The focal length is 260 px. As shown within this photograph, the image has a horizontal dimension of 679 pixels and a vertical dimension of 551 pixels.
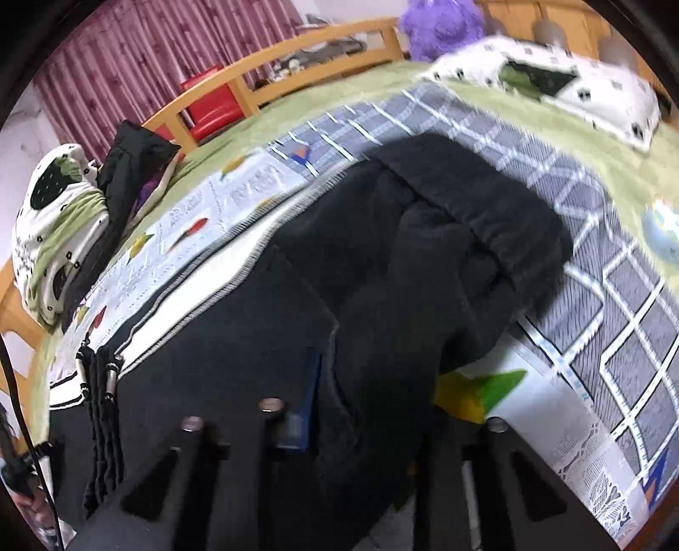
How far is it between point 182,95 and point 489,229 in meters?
1.060

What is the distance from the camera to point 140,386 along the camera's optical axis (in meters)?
0.171

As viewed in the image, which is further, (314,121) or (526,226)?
(314,121)

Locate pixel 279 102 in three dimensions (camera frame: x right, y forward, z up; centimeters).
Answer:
(-23.3, 73.9, 66.3)

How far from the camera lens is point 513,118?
27.3 cm

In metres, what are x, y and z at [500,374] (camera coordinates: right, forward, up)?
(0.071, 0.100, -0.039)

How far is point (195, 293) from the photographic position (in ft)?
0.633

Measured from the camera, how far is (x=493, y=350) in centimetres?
10.8

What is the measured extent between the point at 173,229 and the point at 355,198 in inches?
14.00

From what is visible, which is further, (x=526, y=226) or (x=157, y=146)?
(x=157, y=146)

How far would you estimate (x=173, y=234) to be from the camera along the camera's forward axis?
0.349 m

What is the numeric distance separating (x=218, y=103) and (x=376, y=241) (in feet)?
7.014

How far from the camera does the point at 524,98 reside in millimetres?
318

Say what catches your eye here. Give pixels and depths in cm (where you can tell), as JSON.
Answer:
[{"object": "wooden bed rail", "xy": [296, 51]}, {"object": "gathered waistband", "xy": [479, 198]}, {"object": "pants", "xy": [361, 254], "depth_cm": 14.7}, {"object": "spotted pillow", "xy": [542, 85]}]

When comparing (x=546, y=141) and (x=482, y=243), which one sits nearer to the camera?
(x=482, y=243)

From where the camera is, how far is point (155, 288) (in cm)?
27.2

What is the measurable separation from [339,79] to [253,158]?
2.405ft

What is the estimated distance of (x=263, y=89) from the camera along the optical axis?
29.01 inches
